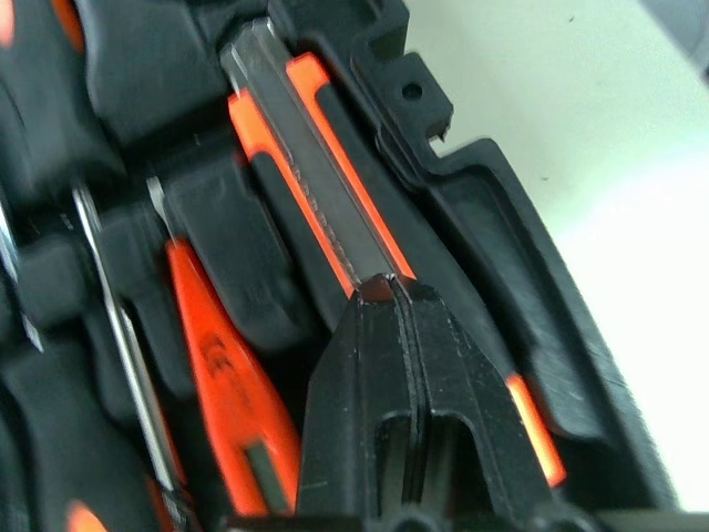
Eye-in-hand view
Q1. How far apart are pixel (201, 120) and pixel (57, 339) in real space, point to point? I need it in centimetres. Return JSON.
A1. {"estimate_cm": 7.0}

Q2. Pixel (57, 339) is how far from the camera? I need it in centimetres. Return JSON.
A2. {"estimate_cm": 10.7}

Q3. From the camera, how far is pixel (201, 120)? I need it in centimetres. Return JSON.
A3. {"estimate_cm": 12.6}

